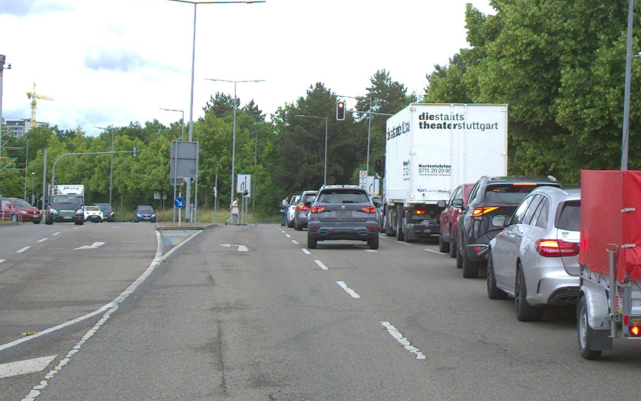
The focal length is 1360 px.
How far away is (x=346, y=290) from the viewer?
1883cm

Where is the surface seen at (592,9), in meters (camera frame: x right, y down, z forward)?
(8.91, -6.20, 44.62)

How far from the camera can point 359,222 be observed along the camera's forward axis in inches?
1239

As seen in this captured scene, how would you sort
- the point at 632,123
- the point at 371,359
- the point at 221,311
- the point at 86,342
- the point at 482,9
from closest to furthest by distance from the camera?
the point at 371,359 → the point at 86,342 → the point at 221,311 → the point at 632,123 → the point at 482,9

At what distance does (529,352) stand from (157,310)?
16.0 ft

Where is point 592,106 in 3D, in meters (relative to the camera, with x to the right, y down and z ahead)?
(8.57, -2.95, 42.95)

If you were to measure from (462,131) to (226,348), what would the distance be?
943 inches

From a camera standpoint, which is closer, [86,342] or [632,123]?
[86,342]

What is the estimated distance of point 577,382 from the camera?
34.2ft

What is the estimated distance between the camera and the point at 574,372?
1092 centimetres

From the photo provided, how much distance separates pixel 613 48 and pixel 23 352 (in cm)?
3339

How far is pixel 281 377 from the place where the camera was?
413 inches

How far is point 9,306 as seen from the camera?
614 inches

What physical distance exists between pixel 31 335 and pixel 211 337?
170cm

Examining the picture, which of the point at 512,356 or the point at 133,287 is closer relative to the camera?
the point at 512,356

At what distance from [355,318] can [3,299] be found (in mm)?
4593

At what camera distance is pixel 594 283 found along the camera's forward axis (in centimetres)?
1294

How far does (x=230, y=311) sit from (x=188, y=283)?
162 inches

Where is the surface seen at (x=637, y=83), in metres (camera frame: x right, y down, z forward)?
(9.84, -3.60, 42.24)

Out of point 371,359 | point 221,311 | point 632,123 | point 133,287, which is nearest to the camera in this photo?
point 371,359

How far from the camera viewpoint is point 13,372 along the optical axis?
1054cm

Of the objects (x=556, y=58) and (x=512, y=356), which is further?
(x=556, y=58)

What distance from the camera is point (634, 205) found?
10640 mm
